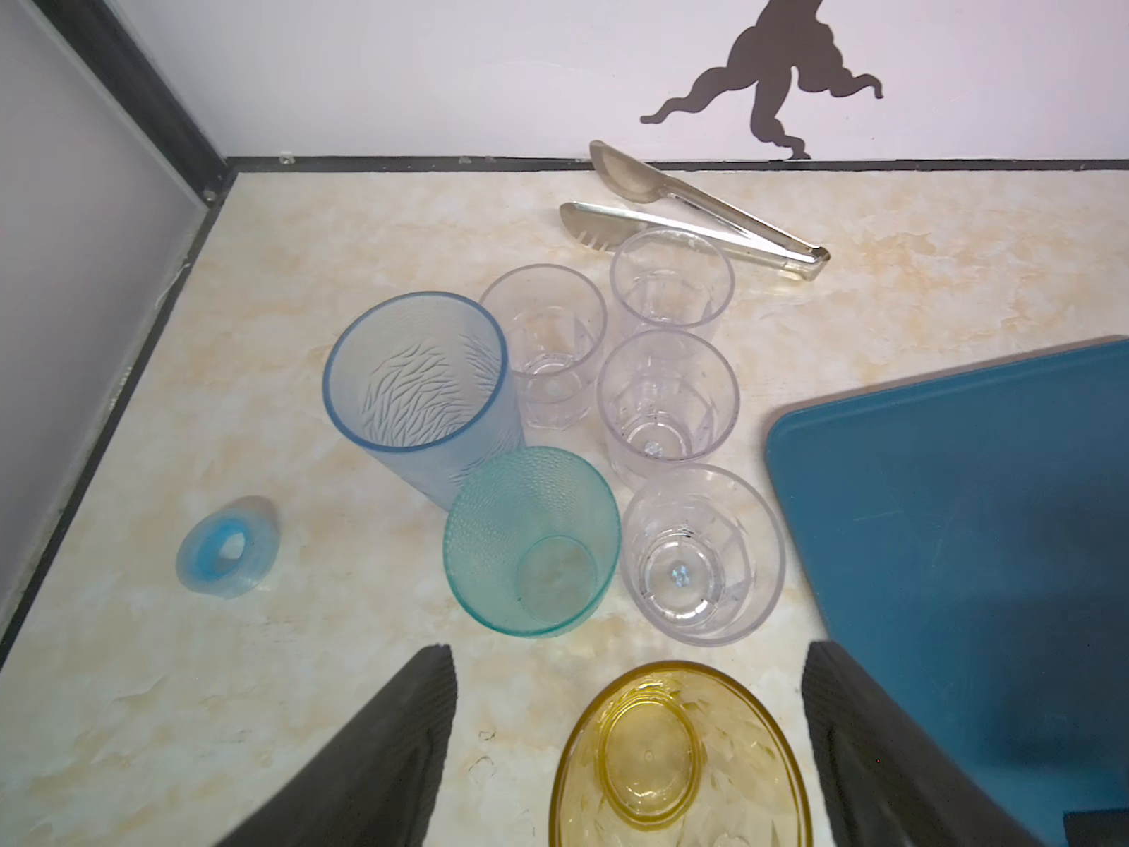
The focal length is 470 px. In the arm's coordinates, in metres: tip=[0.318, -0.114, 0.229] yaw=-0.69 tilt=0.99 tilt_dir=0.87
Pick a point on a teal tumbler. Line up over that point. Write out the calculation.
Teal tumbler: pixel (552, 557)
Going straight down, the gripper lands at: (616, 686)
Offset right in the image ≈ -0.041 m
Offset up in the image ≈ 0.073 m
Image right, in the arm's axes = (cos(yaw), sin(yaw)) = (cos(-0.69), sin(-0.69)) = (0.771, -0.637)
Image up, in the arm's axes = (-sin(yaw), cos(yaw)) = (0.637, 0.771)
Move = offset right × image right + offset up × image up = -0.041 × (0.771, -0.637) + 0.073 × (0.637, 0.771) = (0.015, 0.082) m
Goal = tip + move = (0.318, -0.114) + (0.015, 0.082) = (0.333, -0.032) m
Distance to move = √(0.015² + 0.082²) = 0.083 m
Lined up to begin with (within 0.02 m)? 0.083 ≥ 0.02, so no
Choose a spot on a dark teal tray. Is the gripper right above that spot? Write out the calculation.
Dark teal tray: pixel (1013, 507)
Going straight down, the gripper lands at: (616, 686)
Offset right in the image ≈ 0.283 m
Offset up in the image ≈ 0.103 m
Image right, in the arm's axes = (cos(yaw), sin(yaw)) = (cos(-0.69), sin(-0.69)) = (0.771, -0.637)
Image up, in the arm's axes = (-sin(yaw), cos(yaw)) = (0.637, 0.771)
Move = offset right × image right + offset up × image up = 0.283 × (0.771, -0.637) + 0.103 × (0.637, 0.771) = (0.284, -0.101) m
Goal = tip + move = (0.318, -0.114) + (0.284, -0.101) = (0.602, -0.215) m
Distance to move = √(0.284² + (-0.101)²) = 0.301 m
Lined up (within 0.02 m)? 0.301 ≥ 0.02, so no
